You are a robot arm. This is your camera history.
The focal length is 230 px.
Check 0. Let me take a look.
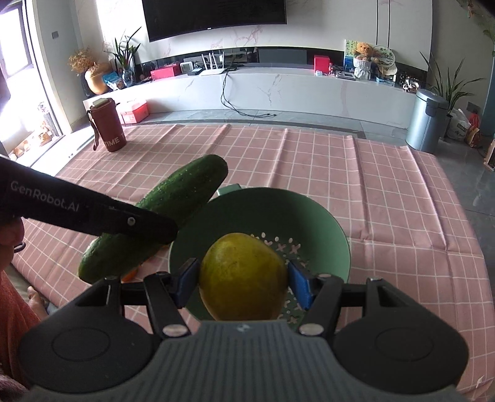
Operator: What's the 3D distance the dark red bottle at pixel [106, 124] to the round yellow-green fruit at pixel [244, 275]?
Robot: 66.8 centimeters
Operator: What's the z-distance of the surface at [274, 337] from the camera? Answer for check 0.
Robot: 5.3 centimeters
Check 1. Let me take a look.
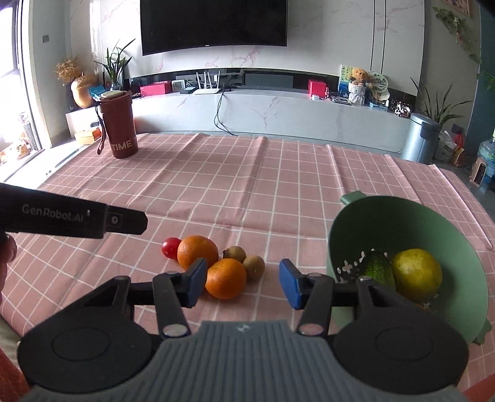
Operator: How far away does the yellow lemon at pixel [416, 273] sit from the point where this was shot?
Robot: 18.1 centimeters
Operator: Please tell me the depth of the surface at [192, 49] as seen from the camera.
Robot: 159.8 centimeters
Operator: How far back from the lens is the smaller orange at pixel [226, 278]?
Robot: 21.7 centimeters
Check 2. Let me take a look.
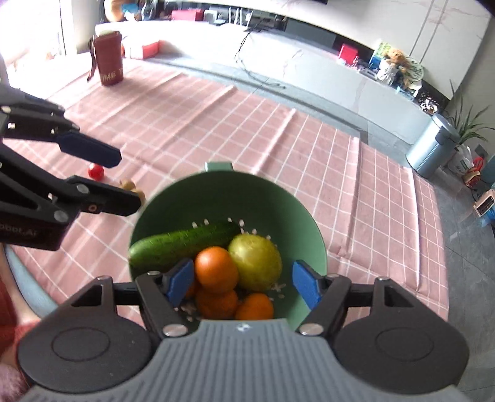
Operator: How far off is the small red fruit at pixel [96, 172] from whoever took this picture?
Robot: 32.1 centimeters
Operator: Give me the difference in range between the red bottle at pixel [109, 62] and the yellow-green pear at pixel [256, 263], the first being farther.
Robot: 21.9 centimeters
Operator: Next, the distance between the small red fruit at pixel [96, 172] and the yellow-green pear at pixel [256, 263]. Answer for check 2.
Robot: 29.3 centimeters
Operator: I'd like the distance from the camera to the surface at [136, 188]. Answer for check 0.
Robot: 47.5 centimeters
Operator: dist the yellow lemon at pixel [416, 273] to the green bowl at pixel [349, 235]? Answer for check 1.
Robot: 9.0 centimeters
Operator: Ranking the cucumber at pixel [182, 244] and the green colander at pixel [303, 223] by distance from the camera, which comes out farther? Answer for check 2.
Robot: the green colander
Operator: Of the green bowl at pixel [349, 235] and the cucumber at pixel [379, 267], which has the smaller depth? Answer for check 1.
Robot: the cucumber
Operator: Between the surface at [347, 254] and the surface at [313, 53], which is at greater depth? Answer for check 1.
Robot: the surface at [313, 53]
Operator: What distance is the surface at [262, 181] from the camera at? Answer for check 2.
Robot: 27.5 centimeters
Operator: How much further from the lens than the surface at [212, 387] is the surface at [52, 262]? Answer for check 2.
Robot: 20.8 centimeters
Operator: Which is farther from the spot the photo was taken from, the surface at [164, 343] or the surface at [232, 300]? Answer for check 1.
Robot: the surface at [232, 300]
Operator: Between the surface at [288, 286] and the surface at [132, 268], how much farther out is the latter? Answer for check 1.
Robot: 15.1 centimeters
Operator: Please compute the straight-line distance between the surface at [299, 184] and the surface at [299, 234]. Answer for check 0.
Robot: 14.7 centimeters
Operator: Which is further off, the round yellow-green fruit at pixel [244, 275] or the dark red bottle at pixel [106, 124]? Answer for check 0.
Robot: the dark red bottle
